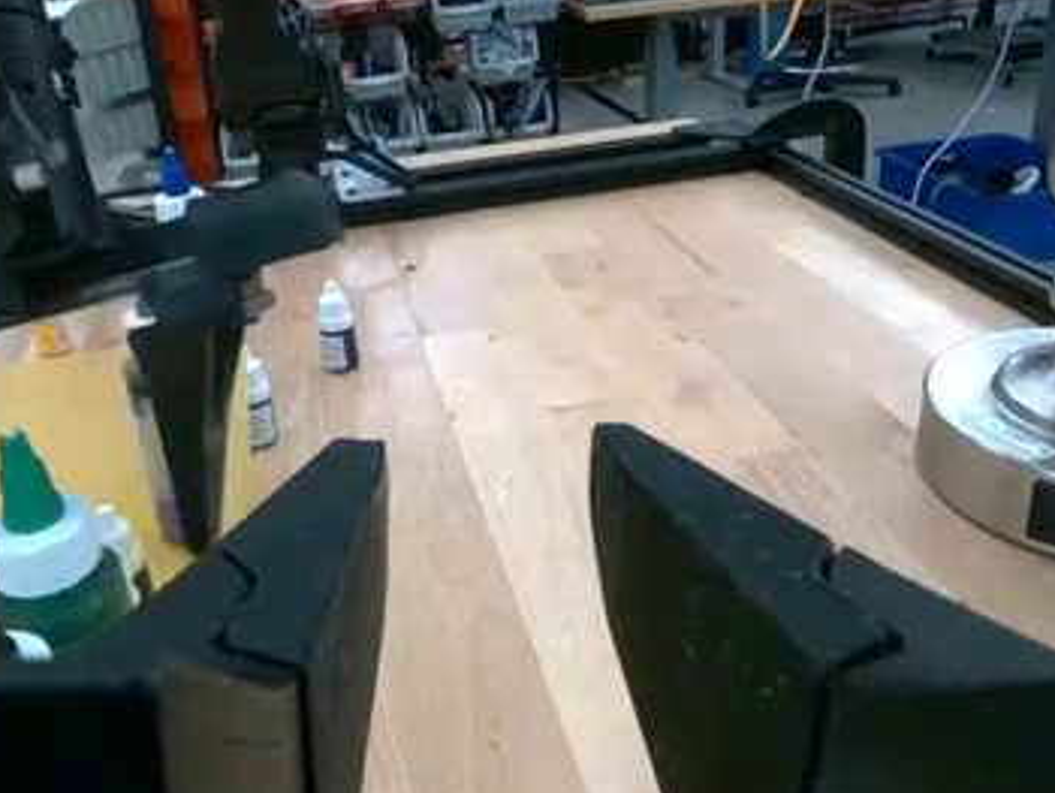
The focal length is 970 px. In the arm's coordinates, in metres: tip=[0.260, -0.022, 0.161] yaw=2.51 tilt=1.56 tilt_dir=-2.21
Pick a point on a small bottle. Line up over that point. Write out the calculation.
Small bottle: at (52, 565)
Going straight down, the gripper lands: below the image
Gap right in the image: about -0.109 m
Gap up in the image: about 0.112 m
Image right, in the arm's axes = (cos(yaw), sin(yaw)) = (cos(2.51), sin(2.51)) = (-0.807, 0.590)
Image up, in the arm's axes = (-sin(yaw), cos(yaw)) = (-0.590, -0.807)
Move = gap right * image right + gap up * image up = -0.109 * (-0.807, 0.590) + 0.112 * (-0.590, -0.807) = (0.022, -0.155) m
Target = tip + move = (0.260, -0.022) + (0.022, -0.155) = (0.282, -0.177) m
Distance to move = sqrt(0.022^2 + (-0.155)^2) = 0.157 m
Lined up to begin with (within 0.02 m)? 0.157 >= 0.02, so no
